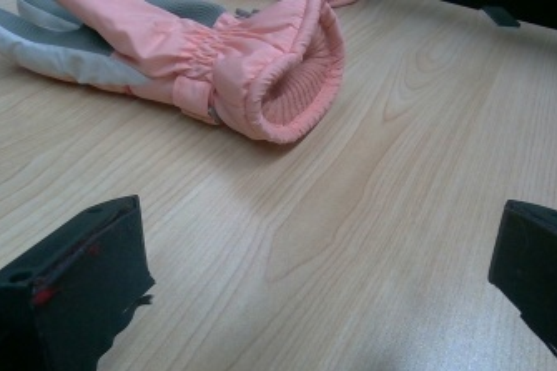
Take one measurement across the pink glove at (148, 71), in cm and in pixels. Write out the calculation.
True size ≈ 18.1 cm
Opposite edges: (34, 71), (341, 71)
Size in the image = 341 - 34 = 307 px
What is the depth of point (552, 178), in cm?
18.8
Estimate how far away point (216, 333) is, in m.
0.121
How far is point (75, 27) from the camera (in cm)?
21.2
